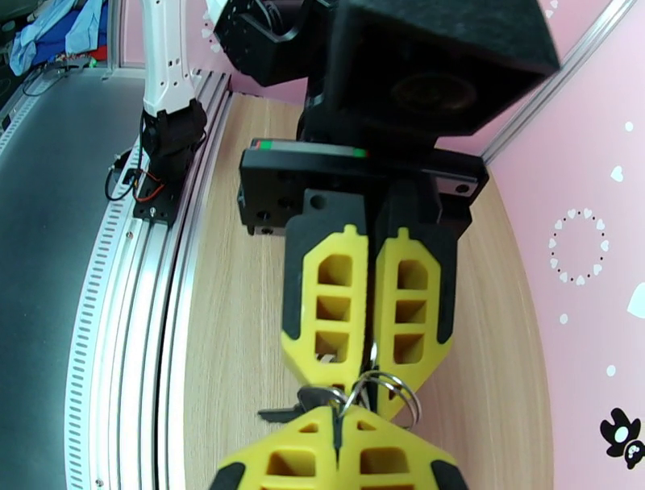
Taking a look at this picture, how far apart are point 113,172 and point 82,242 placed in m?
0.134

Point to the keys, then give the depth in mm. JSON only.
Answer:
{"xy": [311, 399], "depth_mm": 99}

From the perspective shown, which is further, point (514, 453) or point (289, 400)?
point (514, 453)

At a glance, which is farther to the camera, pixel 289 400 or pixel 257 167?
pixel 289 400

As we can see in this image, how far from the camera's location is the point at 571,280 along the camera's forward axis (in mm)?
596

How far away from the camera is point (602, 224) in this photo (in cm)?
53.1

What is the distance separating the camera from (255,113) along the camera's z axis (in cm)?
63.0

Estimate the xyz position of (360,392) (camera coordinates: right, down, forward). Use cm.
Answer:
(0.8, 4.2, 9.7)

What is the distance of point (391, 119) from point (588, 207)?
29.17 inches

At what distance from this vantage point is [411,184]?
113 millimetres

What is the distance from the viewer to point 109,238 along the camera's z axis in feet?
1.324

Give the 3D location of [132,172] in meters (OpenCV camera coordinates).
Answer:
(-0.326, -0.132, 0.464)

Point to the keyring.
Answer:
[386, 384]

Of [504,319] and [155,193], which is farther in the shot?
[504,319]

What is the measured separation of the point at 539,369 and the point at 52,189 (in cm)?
99.1

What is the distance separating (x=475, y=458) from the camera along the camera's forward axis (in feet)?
1.468

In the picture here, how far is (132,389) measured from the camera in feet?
1.090

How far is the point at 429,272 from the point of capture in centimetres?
10.5

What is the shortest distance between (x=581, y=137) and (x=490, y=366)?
1.869 feet
